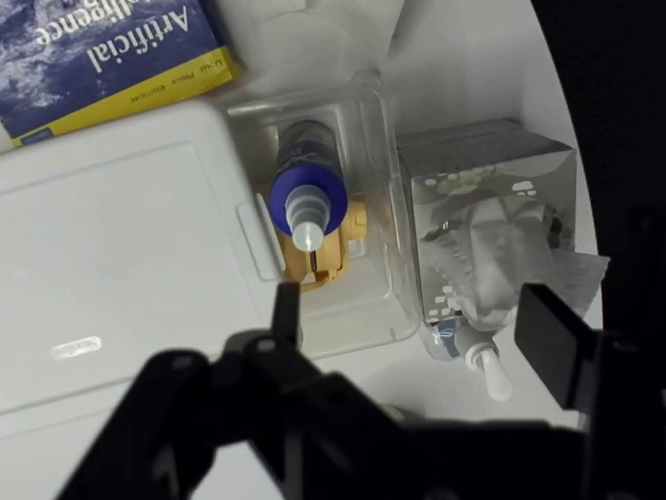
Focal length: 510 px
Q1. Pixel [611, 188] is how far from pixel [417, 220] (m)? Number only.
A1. 1.248

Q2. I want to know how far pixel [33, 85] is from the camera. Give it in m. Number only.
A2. 0.369

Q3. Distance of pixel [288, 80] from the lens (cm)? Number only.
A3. 42.7

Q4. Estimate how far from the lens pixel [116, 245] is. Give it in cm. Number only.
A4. 33.9

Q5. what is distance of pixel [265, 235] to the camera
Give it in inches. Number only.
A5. 13.5

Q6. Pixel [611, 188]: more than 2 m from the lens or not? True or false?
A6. false

